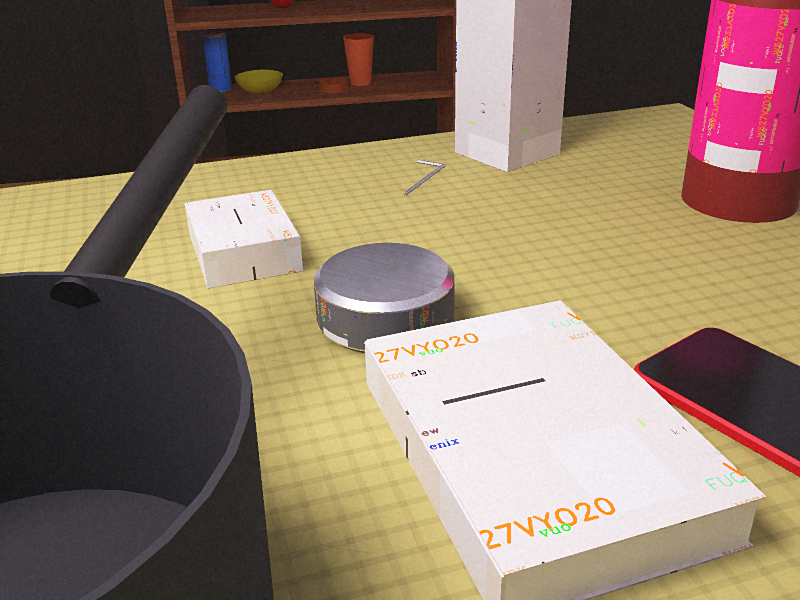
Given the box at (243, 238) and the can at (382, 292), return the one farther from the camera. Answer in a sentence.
In this photo, of the box at (243, 238) and the can at (382, 292), the more distant one is the box.
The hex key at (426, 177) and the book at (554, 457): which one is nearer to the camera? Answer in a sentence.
Between the hex key at (426, 177) and the book at (554, 457), the lens is nearest to the book.
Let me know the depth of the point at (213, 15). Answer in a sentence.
The point at (213, 15) lies at roughly 1835 mm from the camera.
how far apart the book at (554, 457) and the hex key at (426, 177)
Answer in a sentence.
Measured point to point, the book at (554, 457) and the hex key at (426, 177) are 400 mm apart.
